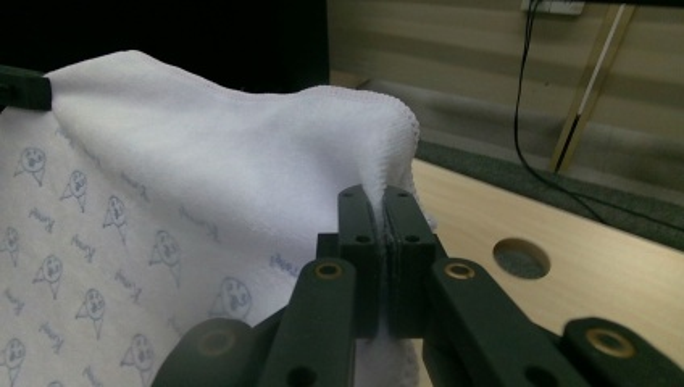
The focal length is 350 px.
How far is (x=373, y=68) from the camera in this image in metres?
1.570

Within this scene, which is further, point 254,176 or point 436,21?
point 436,21

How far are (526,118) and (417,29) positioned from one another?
21.84 inches

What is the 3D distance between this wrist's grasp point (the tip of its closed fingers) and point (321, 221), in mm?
23

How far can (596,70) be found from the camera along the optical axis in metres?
1.114

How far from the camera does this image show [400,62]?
1476 mm

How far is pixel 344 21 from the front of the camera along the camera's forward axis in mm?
1513

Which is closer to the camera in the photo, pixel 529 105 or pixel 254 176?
pixel 254 176

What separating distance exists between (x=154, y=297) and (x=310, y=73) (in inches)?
43.50

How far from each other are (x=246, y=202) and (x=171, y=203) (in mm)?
47

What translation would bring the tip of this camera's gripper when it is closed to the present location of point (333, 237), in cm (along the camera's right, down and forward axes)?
(-1.1, 0.5, -2.2)

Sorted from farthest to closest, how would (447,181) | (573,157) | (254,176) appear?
(573,157), (447,181), (254,176)

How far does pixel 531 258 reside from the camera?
332 mm

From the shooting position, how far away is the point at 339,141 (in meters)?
0.139

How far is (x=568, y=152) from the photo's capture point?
1315mm

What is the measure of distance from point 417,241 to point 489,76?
4.631 ft

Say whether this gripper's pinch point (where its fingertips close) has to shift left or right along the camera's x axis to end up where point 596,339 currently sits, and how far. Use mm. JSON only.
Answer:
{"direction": "right", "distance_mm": 31}

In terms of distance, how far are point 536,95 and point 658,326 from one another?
1.191 m

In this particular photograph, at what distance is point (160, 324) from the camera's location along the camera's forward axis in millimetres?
166

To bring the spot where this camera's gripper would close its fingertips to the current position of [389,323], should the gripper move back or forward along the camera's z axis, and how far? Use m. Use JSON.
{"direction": "back", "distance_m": 0.027}

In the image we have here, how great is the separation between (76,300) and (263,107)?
148 mm

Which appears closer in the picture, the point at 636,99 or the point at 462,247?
the point at 462,247

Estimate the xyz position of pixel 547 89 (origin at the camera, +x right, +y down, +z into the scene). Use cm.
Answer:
(72.6, -36.5, 122.6)

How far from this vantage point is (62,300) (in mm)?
194

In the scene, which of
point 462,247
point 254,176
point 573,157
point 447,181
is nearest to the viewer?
point 254,176

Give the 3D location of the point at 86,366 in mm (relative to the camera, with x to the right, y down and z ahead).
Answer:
(-132, 90, 180)

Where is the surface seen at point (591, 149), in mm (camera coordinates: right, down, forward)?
(1025, -181, 1429)
